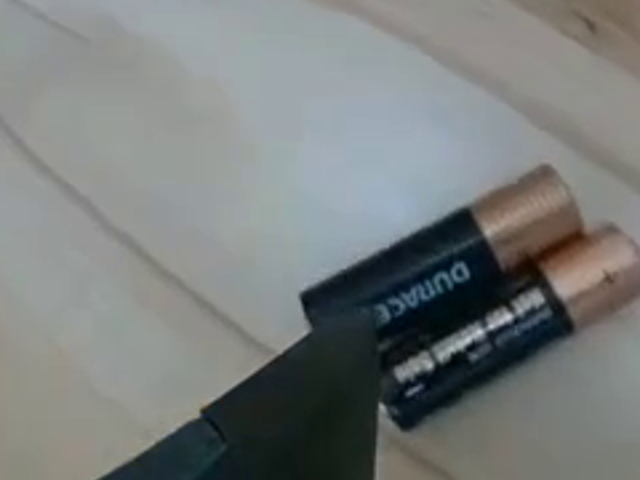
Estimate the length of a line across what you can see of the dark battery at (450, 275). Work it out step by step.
True size ~ 1.6 cm
Endpoints: (424, 226), (471, 314)
Size in pixels = sqrt((471 - 424)**2 + (314 - 226)**2) = 100 px
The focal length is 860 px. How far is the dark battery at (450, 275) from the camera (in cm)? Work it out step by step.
Depth = focal length * true size / size in pixels = 860 * 1.6 / 100 = 13.8 cm
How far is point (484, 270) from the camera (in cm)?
14.2
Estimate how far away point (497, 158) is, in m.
0.158
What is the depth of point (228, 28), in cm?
16.5
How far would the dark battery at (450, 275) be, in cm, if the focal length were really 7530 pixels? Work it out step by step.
Depth = focal length * true size / size in pixels = 7530 * 1.6 / 100 = 120.5 cm
